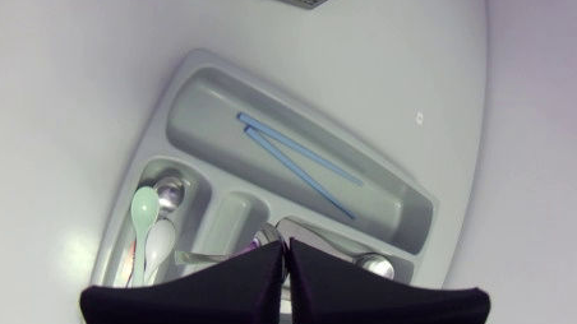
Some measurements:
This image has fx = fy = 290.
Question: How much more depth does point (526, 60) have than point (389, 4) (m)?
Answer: about 0.133 m

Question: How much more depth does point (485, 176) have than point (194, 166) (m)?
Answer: about 0.332 m

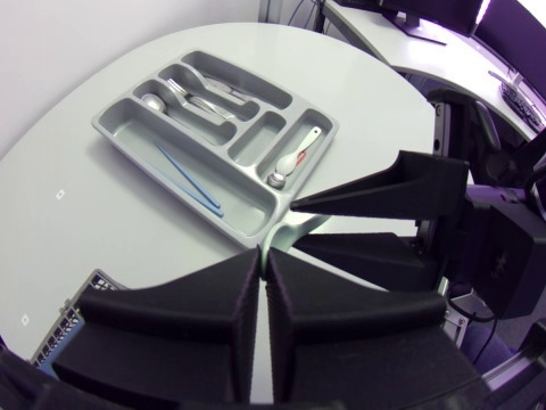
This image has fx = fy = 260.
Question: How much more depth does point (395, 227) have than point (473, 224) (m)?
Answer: about 0.296 m

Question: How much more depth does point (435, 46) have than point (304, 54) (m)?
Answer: about 0.265 m

